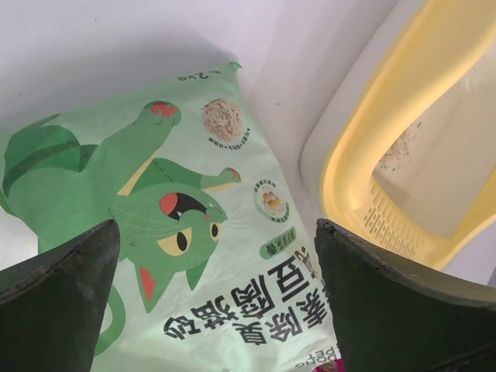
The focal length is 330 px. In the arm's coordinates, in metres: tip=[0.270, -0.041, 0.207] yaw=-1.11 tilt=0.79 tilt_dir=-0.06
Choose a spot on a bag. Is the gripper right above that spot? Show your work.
Bag: pixel (153, 160)
Spot straight below the gripper: (156, 185)
Offset right in the picture ~ 0.002 m
Offset up in the picture ~ 0.017 m
Picture right, in the arm's axes = (cos(yaw), sin(yaw)) = (cos(-1.11), sin(-1.11)) = (0.445, -0.896)
Picture up, in the arm's axes = (-sin(yaw), cos(yaw)) = (0.896, 0.445)
Move = offset right * picture right + offset up * picture up = 0.002 * (0.445, -0.896) + 0.017 * (0.896, 0.445) = (0.016, 0.006) m
Goal = tip + move = (0.270, -0.041) + (0.016, 0.006) = (0.286, -0.035) m
Distance to move = sqrt(0.016**2 + 0.006**2) = 0.017 m
Lined up (within 0.02 m)? 0.017 < 0.02, so yes
